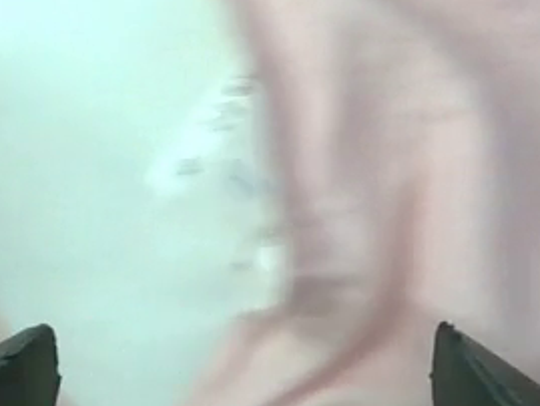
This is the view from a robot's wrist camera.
Prompt: i need the depth for the white pillow at x=53, y=115
Tell me briefly.
Response: It's roughly 9.1 inches from the lens.

Prompt: i need the depth for pixel x=490, y=206
Tell me briefly.
Response: It's roughly 7.5 inches from the lens.

Prompt: i need the depth for pixel x=127, y=268
Tell me briefly.
Response: It's roughly 8.7 inches from the lens.

Prompt: i need the depth for pixel x=444, y=107
Tell me briefly.
Response: It's roughly 7.7 inches from the lens.

Prompt: i need the depth for pixel x=109, y=49
Tell me briefly.
Response: It's roughly 9.0 inches from the lens.

Prompt: i need the depth for pixel x=213, y=246
Tell me briefly.
Response: It's roughly 8.2 inches from the lens.

Prompt: Please compute the straight-line distance between pixel x=127, y=268 and the white pillow at x=53, y=115. Tell me briefly.
Response: My estimate is 2.0 inches.

